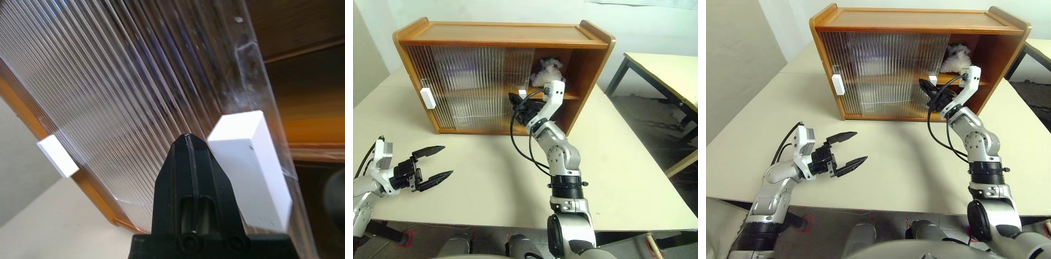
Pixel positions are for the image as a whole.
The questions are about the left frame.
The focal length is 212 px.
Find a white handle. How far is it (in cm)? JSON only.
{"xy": [251, 161], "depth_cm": 8.8}
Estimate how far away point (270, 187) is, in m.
0.09
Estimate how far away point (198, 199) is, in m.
0.07
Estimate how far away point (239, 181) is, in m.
0.10
